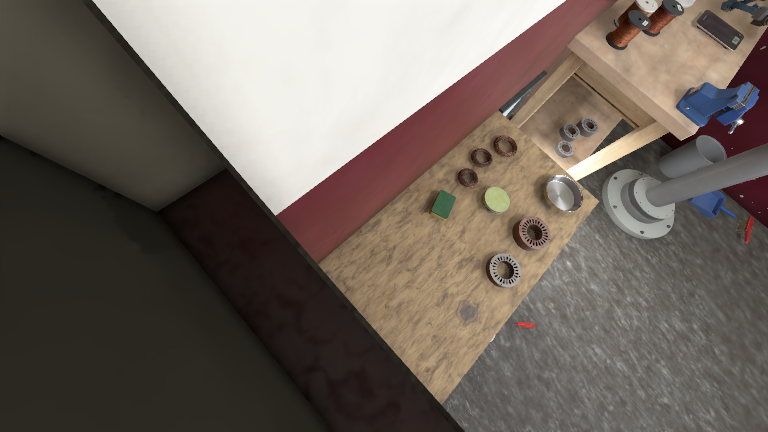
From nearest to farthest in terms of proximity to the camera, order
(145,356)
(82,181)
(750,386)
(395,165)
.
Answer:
(145,356) < (82,181) < (395,165) < (750,386)

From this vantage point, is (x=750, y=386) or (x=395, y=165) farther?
(x=750, y=386)

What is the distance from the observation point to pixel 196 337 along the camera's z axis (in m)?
0.211

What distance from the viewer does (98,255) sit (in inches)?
7.23

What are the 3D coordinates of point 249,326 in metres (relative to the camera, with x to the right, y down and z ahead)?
(-0.162, 0.133, 0.324)

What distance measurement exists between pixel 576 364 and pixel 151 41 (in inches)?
85.24

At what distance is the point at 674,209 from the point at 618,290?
2.390 feet

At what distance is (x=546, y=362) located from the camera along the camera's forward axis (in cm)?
158.2

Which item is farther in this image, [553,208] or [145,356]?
[553,208]

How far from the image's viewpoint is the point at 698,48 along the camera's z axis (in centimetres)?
125.6

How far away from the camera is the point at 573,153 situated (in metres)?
1.777

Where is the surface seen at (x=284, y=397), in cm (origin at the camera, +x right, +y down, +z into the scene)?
(-9.8, 17.8, 26.5)

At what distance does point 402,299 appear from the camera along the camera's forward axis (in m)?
0.853

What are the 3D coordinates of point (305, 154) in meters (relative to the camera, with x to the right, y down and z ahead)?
(-0.089, -0.069, 0.304)

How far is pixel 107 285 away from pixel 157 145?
0.172 metres

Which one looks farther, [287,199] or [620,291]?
[620,291]

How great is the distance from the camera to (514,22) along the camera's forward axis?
473 millimetres

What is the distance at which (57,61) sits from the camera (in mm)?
182

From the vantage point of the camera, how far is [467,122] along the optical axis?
888 millimetres

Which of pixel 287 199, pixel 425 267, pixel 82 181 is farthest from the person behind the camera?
pixel 425 267

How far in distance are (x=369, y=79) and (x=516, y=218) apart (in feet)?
2.930

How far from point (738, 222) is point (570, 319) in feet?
5.821

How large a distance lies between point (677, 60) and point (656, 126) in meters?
0.329
